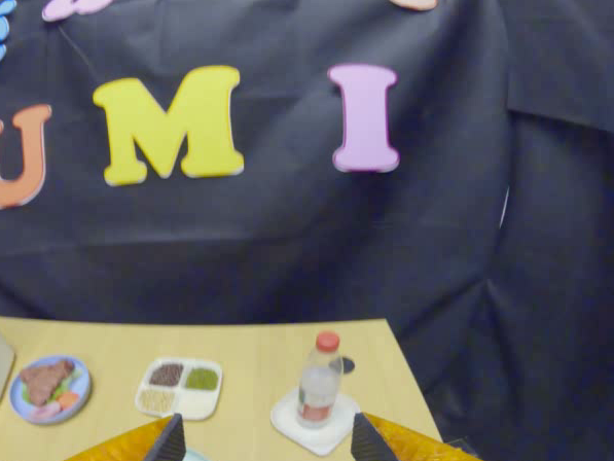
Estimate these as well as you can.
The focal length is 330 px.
Depth to pixel (82, 99), please. Answer in a sentence.
Answer:
That's 24.0 inches.
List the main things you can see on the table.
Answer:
Plate of food, divided tray, bottle, white coaster
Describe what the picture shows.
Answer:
A gripper faces a light wooden table holding a plate of food, a divided dish and a bottle, with colourful letters on a dark cloth behind it.
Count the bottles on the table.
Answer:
One bottle
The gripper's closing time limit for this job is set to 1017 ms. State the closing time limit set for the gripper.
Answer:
The gripper's closing time limit is 1017 ms.
Depth estimate for the white square coaster near (315, 428), please. Tell me briefly.
Answer:
Roughly 17.2 inches.
